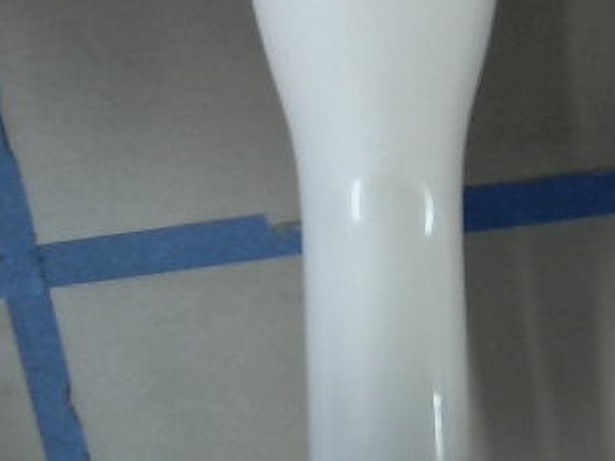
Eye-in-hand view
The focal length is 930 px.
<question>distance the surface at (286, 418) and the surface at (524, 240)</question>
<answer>0.066 meters.</answer>
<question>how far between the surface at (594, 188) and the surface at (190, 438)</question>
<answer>0.104 meters.</answer>
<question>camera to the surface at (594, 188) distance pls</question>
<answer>0.190 meters.</answer>
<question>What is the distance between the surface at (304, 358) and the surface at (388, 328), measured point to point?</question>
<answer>0.078 meters.</answer>
